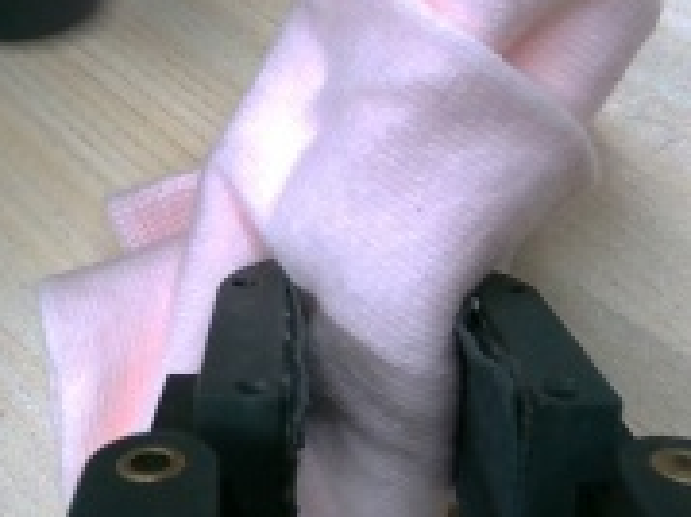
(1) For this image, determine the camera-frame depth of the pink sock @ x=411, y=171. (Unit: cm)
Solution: Depth: 7.7 centimetres.
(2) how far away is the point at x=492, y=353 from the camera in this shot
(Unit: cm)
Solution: 7.8 centimetres.
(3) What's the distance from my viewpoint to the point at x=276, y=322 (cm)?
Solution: The camera is 7.9 centimetres from the point at x=276, y=322.
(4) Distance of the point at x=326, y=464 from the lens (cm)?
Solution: Depth: 8.9 centimetres.
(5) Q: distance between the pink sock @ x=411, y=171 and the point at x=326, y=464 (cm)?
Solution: Straight line: 3.3 centimetres.
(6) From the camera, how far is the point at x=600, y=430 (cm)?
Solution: 6.8 centimetres.
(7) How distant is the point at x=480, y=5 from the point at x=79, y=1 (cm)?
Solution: Estimated: 4.5 centimetres.
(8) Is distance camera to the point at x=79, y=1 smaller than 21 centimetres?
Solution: yes
